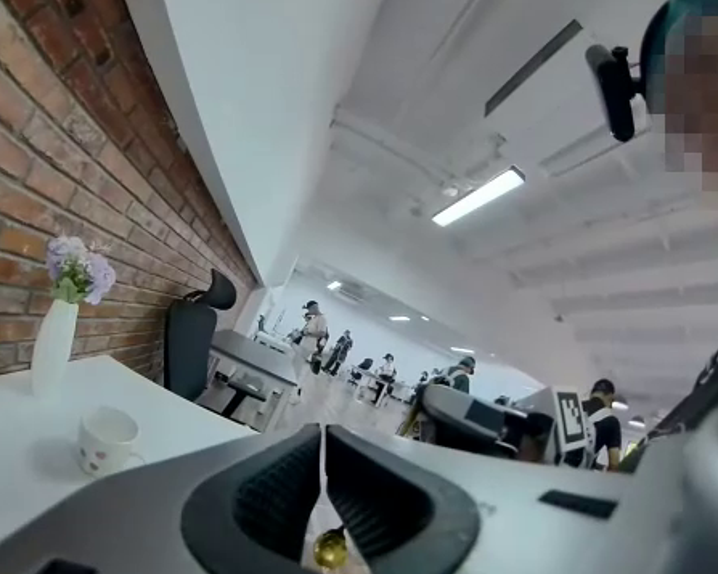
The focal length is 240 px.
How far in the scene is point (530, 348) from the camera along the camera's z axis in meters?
4.22

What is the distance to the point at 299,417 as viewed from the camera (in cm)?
318.3

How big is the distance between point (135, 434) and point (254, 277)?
8.638 ft

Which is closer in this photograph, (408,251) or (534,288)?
(408,251)

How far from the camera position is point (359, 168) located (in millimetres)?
2886

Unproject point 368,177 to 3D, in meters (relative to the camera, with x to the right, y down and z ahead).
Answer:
(0.143, -1.390, 2.994)

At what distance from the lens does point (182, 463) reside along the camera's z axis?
5.3 cm

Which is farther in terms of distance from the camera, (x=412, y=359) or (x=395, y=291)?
(x=412, y=359)

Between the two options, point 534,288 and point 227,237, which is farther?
point 534,288

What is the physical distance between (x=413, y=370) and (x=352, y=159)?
409.2 centimetres

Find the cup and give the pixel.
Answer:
(106, 439)

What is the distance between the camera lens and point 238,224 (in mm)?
1049

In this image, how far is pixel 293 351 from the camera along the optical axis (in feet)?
12.40

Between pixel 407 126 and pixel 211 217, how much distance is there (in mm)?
2050

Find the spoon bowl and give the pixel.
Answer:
[331, 550]

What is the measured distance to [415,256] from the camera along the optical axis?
12.410ft

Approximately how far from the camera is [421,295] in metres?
3.81

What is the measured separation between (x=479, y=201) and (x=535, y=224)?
1120 millimetres

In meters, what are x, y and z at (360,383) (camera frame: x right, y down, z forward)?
(0.063, 1.963, 4.735)
